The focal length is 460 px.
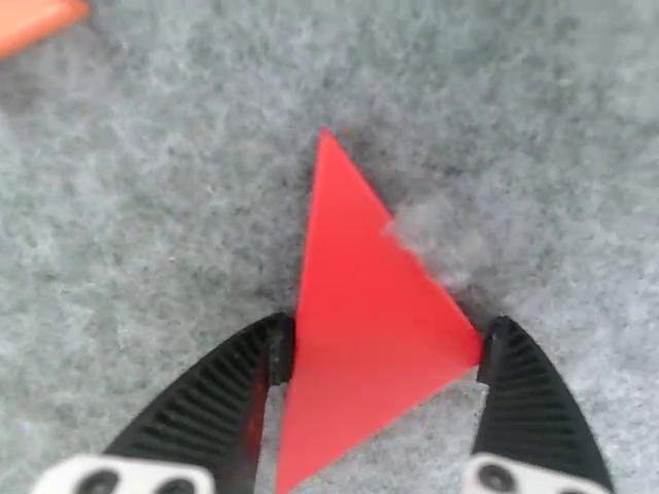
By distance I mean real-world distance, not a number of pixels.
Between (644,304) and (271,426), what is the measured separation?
96 millimetres

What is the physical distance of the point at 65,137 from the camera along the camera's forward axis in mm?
92

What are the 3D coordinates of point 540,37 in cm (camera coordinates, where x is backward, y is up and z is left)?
(-8.8, 4.0, -3.8)

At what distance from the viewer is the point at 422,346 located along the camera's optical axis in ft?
0.36

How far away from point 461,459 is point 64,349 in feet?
0.34

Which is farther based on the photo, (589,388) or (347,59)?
(589,388)

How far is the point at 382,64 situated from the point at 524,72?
2.8cm

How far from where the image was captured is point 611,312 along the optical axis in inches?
4.37

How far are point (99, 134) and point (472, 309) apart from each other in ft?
0.29

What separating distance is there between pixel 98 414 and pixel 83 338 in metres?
0.02

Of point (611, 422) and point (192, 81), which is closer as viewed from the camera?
point (192, 81)

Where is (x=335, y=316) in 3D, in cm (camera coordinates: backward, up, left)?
(-10.6, -1.6, 0.1)

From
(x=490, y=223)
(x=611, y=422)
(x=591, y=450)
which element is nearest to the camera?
(x=591, y=450)

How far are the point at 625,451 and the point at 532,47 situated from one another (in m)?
0.11

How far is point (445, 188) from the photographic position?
9.8cm

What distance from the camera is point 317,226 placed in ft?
0.32

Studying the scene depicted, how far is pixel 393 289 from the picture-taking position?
0.10 m

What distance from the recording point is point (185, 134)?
9.3 cm

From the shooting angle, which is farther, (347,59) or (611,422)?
(611,422)

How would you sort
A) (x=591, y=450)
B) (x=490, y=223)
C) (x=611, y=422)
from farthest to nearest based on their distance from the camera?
1. (x=611, y=422)
2. (x=490, y=223)
3. (x=591, y=450)

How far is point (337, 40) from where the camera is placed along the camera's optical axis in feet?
0.29

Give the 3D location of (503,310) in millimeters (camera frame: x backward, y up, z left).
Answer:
(-110, -15, -38)

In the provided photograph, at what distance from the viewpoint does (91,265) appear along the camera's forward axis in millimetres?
102
